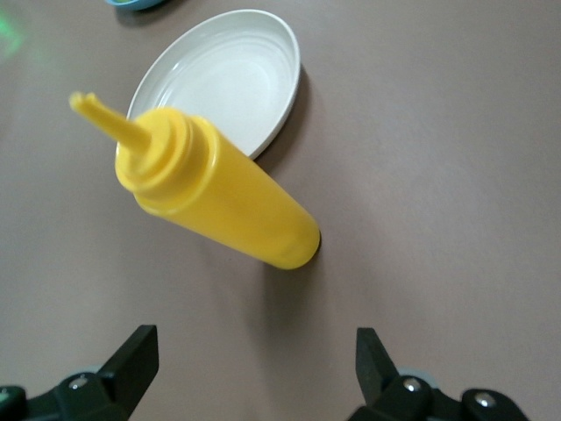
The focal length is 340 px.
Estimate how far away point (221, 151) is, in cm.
14.3
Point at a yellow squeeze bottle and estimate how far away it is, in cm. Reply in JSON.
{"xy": [186, 174], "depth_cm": 13.3}
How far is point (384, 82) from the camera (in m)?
0.278
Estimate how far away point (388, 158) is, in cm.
25.5
